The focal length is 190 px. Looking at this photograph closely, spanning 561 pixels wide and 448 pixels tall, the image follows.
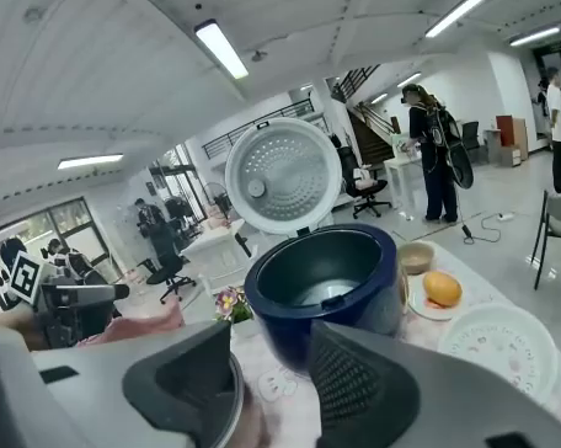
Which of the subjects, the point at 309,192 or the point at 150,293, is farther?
the point at 150,293

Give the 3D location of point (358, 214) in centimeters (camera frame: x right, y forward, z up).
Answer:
(128.9, 294.3, 15.8)

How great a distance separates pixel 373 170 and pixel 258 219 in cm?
301.4

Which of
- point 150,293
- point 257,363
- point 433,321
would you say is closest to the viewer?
point 433,321

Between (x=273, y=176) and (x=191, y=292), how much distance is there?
2763 millimetres

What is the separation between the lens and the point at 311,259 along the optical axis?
1.383ft

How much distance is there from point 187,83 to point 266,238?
279.2 cm

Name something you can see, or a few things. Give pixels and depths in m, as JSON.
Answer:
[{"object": "cooker", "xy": [326, 277], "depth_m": 0.421}]

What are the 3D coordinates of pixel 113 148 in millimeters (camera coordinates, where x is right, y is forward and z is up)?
(-2948, 2492, 1386)

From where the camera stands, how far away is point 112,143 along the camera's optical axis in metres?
2.344

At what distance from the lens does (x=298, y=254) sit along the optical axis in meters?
0.421

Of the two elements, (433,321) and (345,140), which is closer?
(433,321)

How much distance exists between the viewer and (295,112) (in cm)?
360.6

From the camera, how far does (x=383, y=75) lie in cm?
359.2

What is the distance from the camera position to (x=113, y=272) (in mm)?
3203

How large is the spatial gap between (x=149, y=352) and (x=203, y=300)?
8.424 feet

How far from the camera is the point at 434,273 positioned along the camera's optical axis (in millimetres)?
341

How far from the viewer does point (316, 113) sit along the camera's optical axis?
3.317 metres
